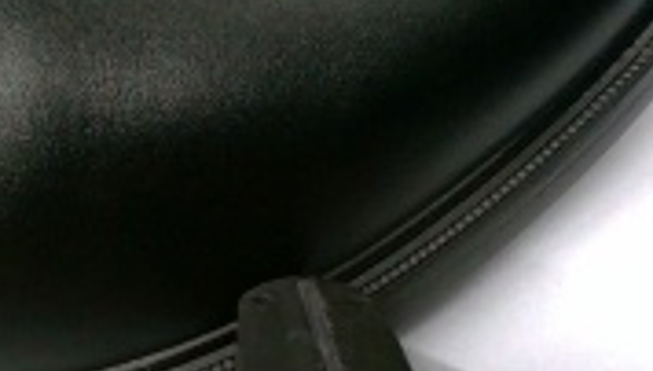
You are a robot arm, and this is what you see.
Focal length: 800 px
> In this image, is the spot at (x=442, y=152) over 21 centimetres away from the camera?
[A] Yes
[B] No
[B]
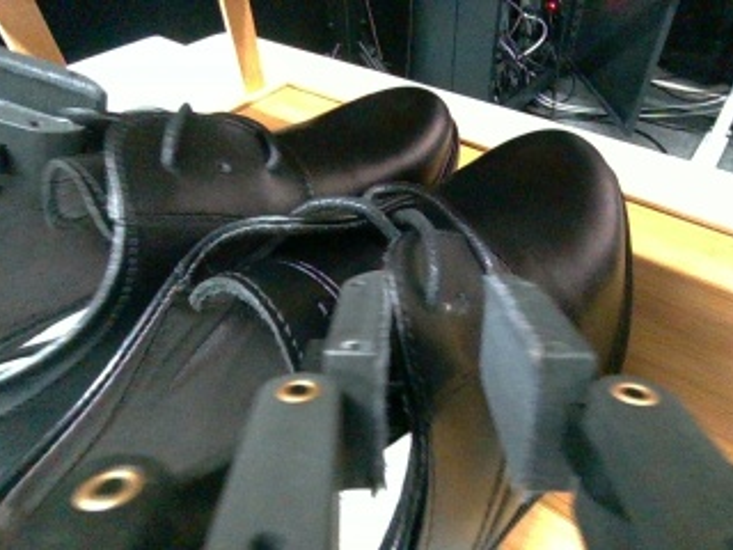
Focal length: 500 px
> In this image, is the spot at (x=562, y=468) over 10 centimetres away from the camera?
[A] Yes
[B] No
[B]
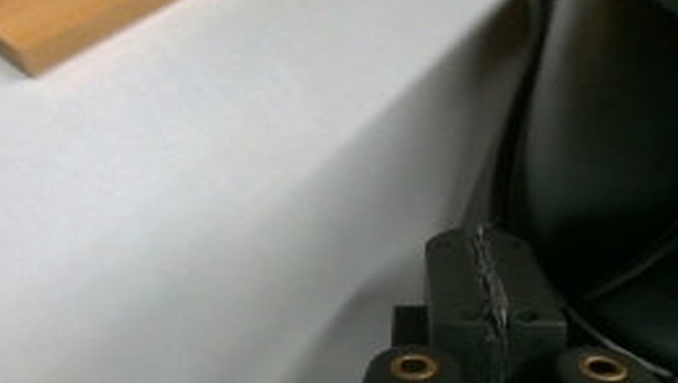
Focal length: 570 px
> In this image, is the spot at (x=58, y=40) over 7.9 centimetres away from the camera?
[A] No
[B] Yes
[B]
